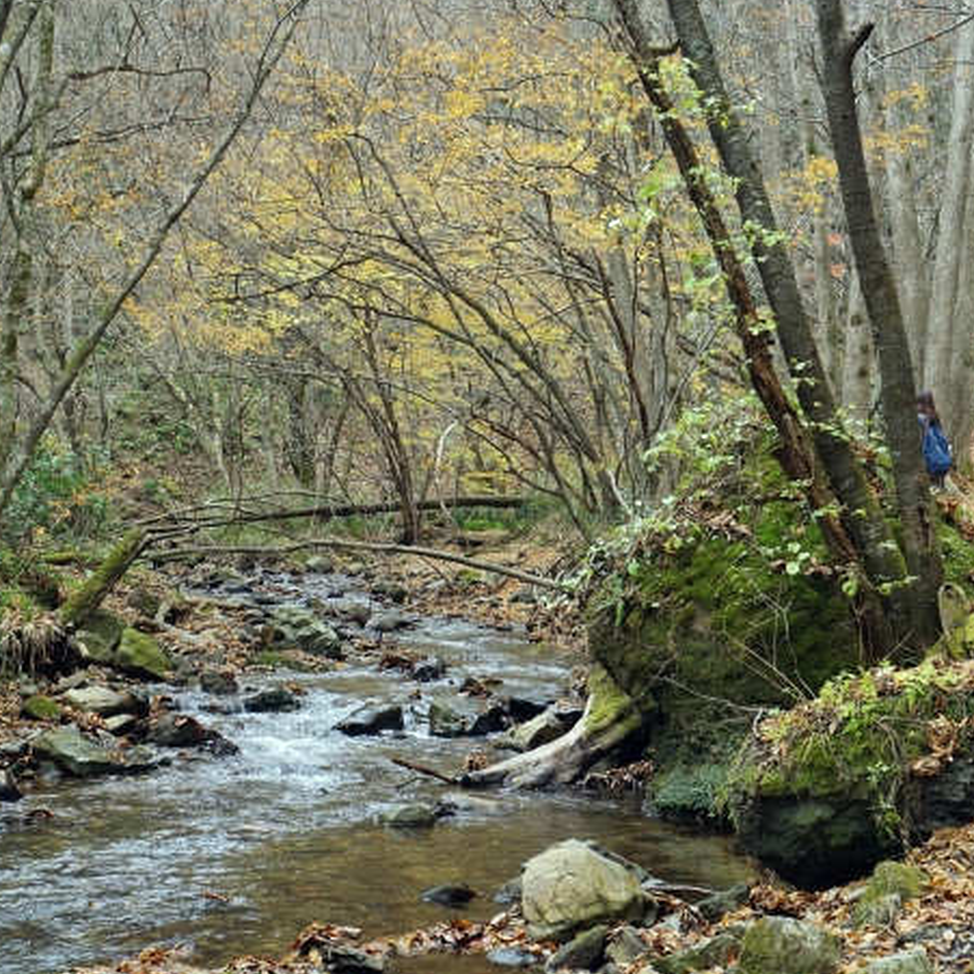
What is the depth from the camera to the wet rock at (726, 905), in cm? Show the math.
Edges: (700, 916), (750, 887)
Physical size across the line of sight ≈ 30.6 cm
Size in pixels = √((750 − 700)² + (916 − 887)²) = 58 px
Focal length ≈ 1280 px
Distance from the camera = focal length × physical size ÷ size in pixels = 1280 × 30.6 ÷ 58 = 675.3 cm
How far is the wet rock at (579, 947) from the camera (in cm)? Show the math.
Edges: (551, 957), (604, 957)
Physical size across the line of sight ≈ 26.1 cm
Size in pixels = 604 − 551 = 53 px
Distance from the camera = focal length × physical size ÷ size in pixels = 1280 × 26.1 ÷ 53 = 630.3 cm
